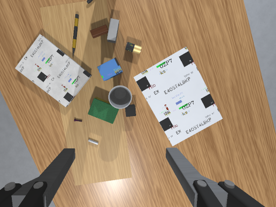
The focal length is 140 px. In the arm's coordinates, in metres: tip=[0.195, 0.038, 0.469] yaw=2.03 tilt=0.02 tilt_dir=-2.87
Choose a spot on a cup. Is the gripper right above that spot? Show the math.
Cup: at (120, 96)
Where the gripper would land: (120, 96)
Gap right in the picture ≈ 0.000 m
Gap up in the picture ≈ -0.002 m
Picture right, in the arm's axes = (cos(yaw), sin(yaw)) = (cos(2.03), sin(2.03)) = (-0.443, 0.896)
Picture up, in the arm's axes = (-sin(yaw), cos(yaw)) = (-0.896, -0.443)
Move = gap right × picture right + gap up × picture up = 0.000 × (-0.443, 0.896) + (-0.002) × (-0.896, -0.443) = (0.002, 0.001) m
Target = tip + move = (0.195, 0.038) + (0.002, 0.001) = (0.197, 0.039) m
Length of the move = √(0.002² + 0.001²) = 0.002 m
Lined up (within 0.02 m)? 0.002 < 0.02, so yes
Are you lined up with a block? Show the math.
Block: at (130, 111)
Where the gripper would land: (120, 96)
Gap right in the picture ≈ 0.036 m
Gap up in the picture ≈ -0.046 m
Picture right, in the arm's axes = (cos(yaw), sin(yaw)) = (cos(2.03), sin(2.03)) = (-0.443, 0.896)
Picture up, in the arm's axes = (-sin(yaw), cos(yaw)) = (-0.896, -0.443)
Move = gap right × picture right + gap up × picture up = 0.036 × (-0.443, 0.896) + (-0.046) × (-0.896, -0.443) = (0.025, 0.053) m
Target = tip + move = (0.195, 0.038) + (0.025, 0.053) = (0.220, 0.091) m
Length of the move = √(0.025² + 0.053²) = 0.059 m
Lined up (within 0.02 m)? 0.059 ≥ 0.02, so no
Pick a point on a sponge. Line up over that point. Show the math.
Sponge: at (103, 110)
Where the gripper would land: (120, 96)
Gap right in the picture ≈ -0.058 m
Gap up in the picture ≈ -0.043 m
Picture right, in the arm's axes = (cos(yaw), sin(yaw)) = (cos(2.03), sin(2.03)) = (-0.443, 0.896)
Picture up, in the arm's axes = (-sin(yaw), cos(yaw)) = (-0.896, -0.443)
Move = gap right × picture right + gap up × picture up = -0.058 × (-0.443, 0.896) + (-0.043) × (-0.896, -0.443) = (0.064, -0.033) m
Target = tip + move = (0.195, 0.038) + (0.064, -0.033) = (0.259, 0.005) m
Length of the move = √(0.064² + (-0.033)²) = 0.072 m
Lined up to begin with (within 0.02 m)? 0.072 ≥ 0.02, so no
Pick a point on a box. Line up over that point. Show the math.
Box: at (109, 69)
Where the gripper would land: (120, 96)
Gap right in the picture ≈ -0.029 m
Gap up in the picture ≈ 0.088 m
Picture right, in the arm's axes = (cos(yaw), sin(yaw)) = (cos(2.03), sin(2.03)) = (-0.443, 0.896)
Picture up, in the arm's axes = (-sin(yaw), cos(yaw)) = (-0.896, -0.443)
Move = gap right × picture right + gap up × picture up = -0.029 × (-0.443, 0.896) + 0.088 × (-0.896, -0.443) = (-0.066, -0.065) m
Target = tip + move = (0.195, 0.038) + (-0.066, -0.065) = (0.129, -0.027) m
Length of the move = √((-0.066)² + (-0.065)²) = 0.093 m
Lined up to begin with (within 0.02 m)? 0.093 ≥ 0.02, so no
